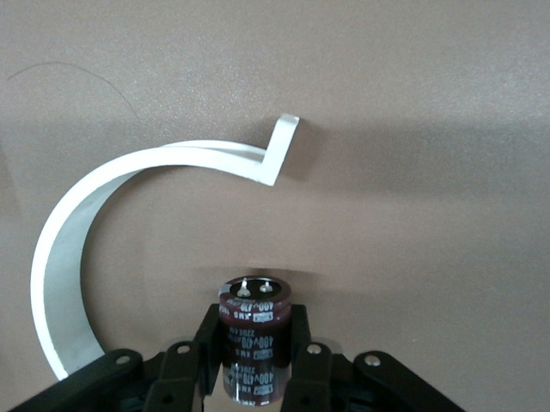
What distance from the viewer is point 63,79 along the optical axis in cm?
15.2

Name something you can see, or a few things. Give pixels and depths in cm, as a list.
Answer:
- dark capacitor (253, 338): 12.7 cm
- curved white strip (64, 257): 16.0 cm

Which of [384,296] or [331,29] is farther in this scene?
[384,296]

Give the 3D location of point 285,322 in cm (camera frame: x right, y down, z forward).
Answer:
(0.3, 4.5, 13.3)

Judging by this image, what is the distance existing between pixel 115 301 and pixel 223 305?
0.08 metres

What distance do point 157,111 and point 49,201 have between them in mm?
75

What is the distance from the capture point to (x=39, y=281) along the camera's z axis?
152 millimetres

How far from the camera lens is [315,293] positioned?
164mm

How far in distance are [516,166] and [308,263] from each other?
10.0 cm

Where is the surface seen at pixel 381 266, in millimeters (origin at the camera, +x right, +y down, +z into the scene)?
(49, 27, 158)

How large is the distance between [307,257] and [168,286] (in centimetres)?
7.4

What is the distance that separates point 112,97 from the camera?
152 millimetres

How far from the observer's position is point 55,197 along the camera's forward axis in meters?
0.17

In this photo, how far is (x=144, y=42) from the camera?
0.475 ft

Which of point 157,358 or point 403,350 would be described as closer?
point 157,358

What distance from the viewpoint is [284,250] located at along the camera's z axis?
0.527 ft

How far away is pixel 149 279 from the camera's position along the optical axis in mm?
172

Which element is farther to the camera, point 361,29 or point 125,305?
point 125,305
